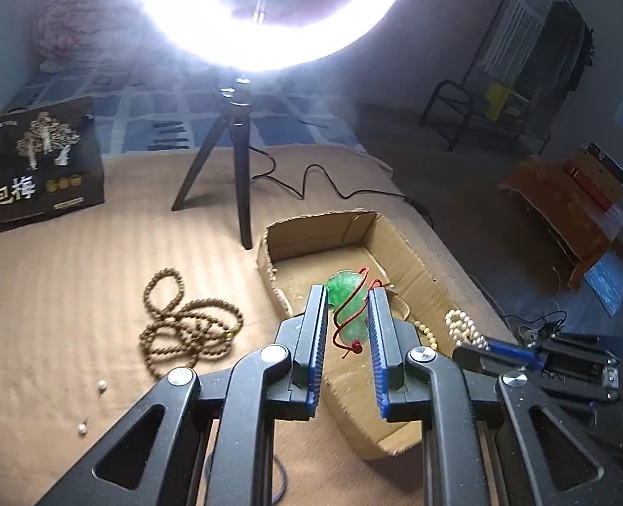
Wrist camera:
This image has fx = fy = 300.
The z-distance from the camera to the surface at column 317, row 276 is 370 millimetres.
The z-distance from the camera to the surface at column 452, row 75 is 1740 millimetres.
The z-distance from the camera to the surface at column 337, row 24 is 239 millimetres.
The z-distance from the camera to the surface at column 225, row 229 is 394 millimetres.
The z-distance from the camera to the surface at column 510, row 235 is 1204 millimetres.
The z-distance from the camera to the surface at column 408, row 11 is 1300 millimetres.
